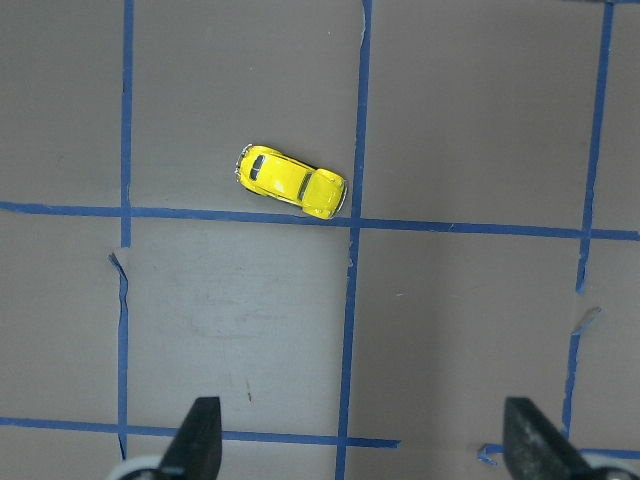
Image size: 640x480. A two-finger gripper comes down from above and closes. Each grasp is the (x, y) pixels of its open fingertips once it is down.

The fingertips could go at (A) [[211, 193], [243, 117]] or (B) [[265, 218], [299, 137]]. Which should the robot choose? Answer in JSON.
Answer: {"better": "B", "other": "misses"}

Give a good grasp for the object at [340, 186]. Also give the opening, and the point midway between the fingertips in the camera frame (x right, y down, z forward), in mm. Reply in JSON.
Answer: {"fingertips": [[280, 210], [301, 152]], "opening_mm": 63, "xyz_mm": [-34, -59, 473]}

